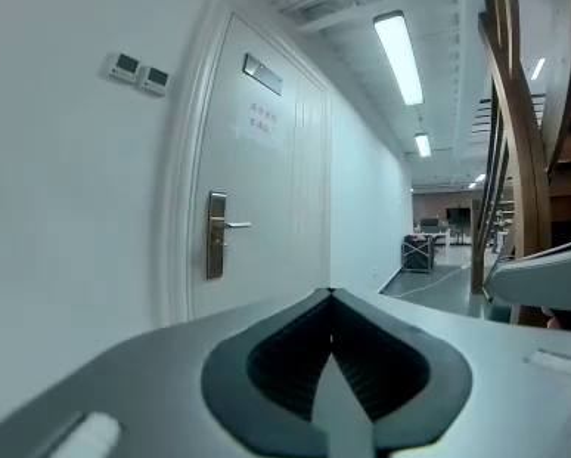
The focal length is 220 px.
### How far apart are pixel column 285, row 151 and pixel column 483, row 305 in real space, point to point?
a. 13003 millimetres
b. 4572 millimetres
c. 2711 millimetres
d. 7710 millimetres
c.

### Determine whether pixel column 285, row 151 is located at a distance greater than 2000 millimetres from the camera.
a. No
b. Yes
a.

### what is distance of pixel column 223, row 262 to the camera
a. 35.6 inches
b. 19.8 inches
a.

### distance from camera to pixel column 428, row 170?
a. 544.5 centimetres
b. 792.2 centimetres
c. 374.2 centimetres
c.

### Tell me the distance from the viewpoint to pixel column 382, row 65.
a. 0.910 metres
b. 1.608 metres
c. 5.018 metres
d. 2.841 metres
b.

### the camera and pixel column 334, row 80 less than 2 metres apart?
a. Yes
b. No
a.

